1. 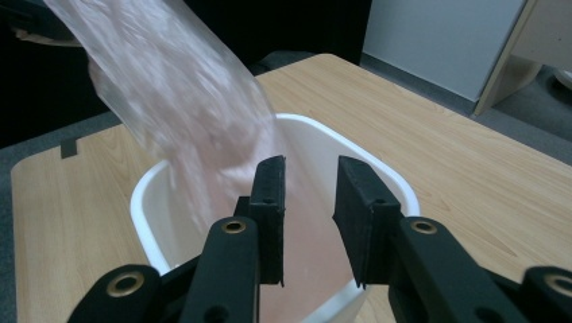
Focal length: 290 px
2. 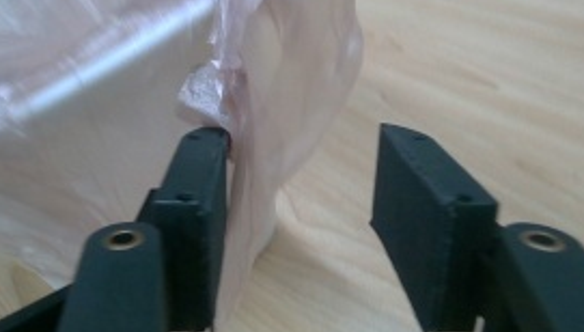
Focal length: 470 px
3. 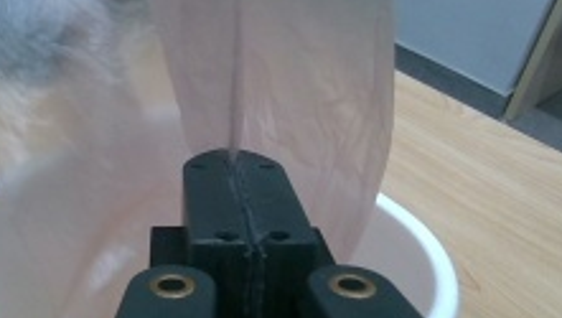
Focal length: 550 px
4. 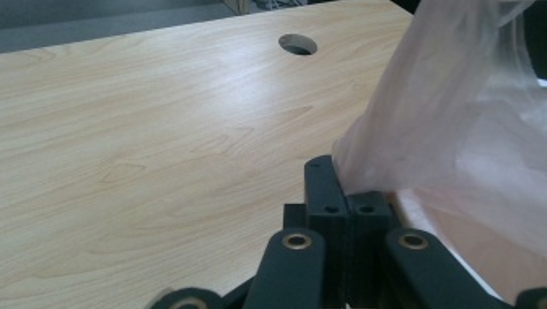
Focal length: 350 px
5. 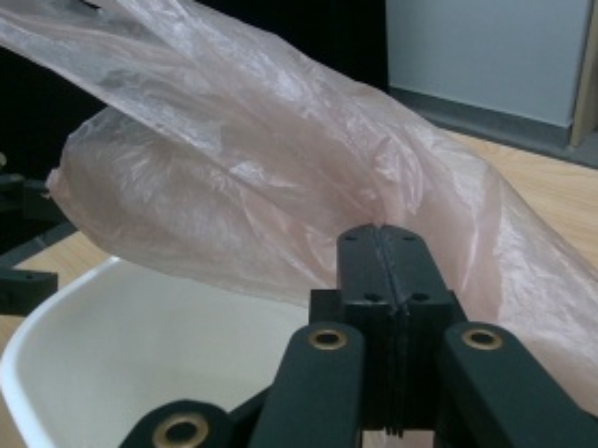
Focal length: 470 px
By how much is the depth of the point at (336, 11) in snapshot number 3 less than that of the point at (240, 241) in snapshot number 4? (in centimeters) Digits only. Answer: 10.5
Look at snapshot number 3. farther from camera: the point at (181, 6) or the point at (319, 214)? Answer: point at (319, 214)
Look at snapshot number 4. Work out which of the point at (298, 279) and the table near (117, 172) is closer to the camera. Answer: point at (298, 279)
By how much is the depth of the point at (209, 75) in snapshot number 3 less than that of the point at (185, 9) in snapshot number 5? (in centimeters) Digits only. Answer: 3.2
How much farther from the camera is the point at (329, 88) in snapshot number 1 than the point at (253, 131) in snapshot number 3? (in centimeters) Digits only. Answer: 40.0
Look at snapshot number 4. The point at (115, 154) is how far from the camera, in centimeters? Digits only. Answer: 28.3
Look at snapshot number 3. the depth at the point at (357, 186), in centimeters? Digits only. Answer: 16.0
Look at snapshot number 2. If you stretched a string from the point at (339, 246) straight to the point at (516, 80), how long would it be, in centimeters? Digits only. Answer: 17.2
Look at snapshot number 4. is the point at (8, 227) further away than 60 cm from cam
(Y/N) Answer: N
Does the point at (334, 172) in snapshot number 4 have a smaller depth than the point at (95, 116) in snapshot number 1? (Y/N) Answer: Y
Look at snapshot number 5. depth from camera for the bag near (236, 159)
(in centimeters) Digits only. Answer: 15.4
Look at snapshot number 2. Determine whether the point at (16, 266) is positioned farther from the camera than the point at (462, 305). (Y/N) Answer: Y
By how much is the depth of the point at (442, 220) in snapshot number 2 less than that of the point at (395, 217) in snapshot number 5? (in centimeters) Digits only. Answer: 6.1
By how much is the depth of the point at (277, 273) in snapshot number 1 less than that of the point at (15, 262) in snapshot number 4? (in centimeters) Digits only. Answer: 14.5
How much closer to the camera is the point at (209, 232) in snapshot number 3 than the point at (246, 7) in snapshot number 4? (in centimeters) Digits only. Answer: 155.5
